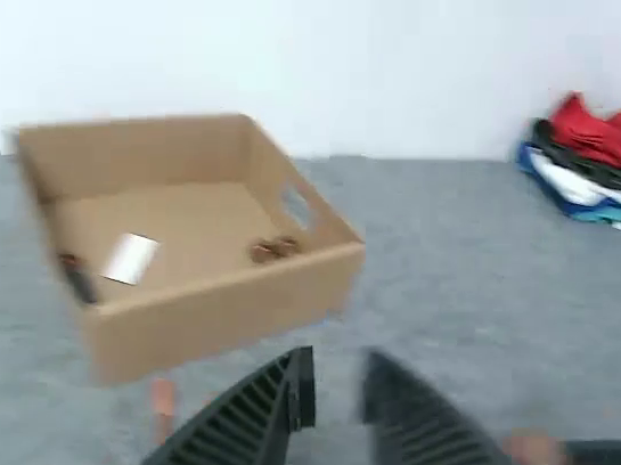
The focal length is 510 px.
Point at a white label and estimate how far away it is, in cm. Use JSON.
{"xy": [131, 258], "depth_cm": 38.7}
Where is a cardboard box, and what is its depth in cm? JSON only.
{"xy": [204, 186], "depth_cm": 47.7}
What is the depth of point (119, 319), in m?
0.277
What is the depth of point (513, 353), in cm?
43.1
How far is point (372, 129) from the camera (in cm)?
59.1
